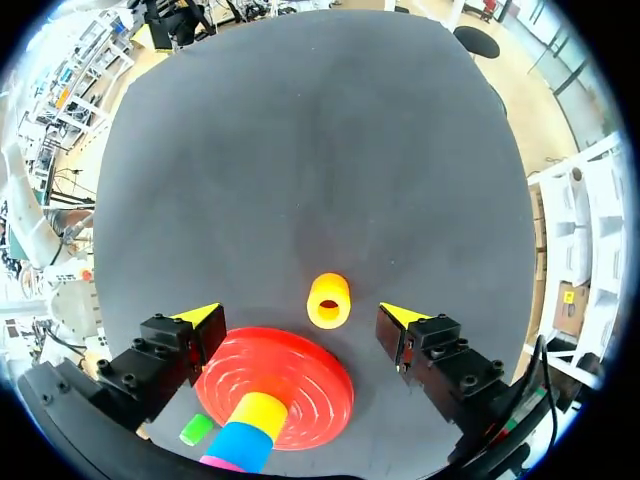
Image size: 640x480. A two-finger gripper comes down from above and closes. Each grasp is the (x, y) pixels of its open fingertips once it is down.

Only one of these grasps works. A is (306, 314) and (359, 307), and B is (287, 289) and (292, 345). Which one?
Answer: A

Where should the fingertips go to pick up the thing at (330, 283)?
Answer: [[299, 291], [362, 299]]

